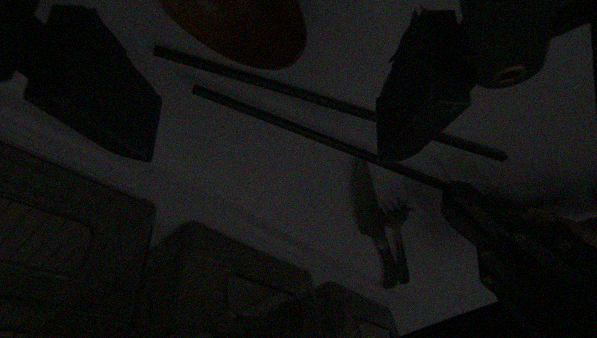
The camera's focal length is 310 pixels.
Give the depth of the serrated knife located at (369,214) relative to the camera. 24.5 cm.
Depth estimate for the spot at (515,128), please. 21.2 cm.
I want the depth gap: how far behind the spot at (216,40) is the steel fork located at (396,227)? 14.9 cm.
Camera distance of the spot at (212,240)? 22.6 cm.
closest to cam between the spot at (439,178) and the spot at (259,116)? The spot at (259,116).
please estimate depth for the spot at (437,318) 49.9 cm.
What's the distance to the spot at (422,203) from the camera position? 25.7 cm.
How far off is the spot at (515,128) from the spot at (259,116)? 17.9 cm.
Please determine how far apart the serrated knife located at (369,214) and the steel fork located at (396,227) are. 4.3 cm.
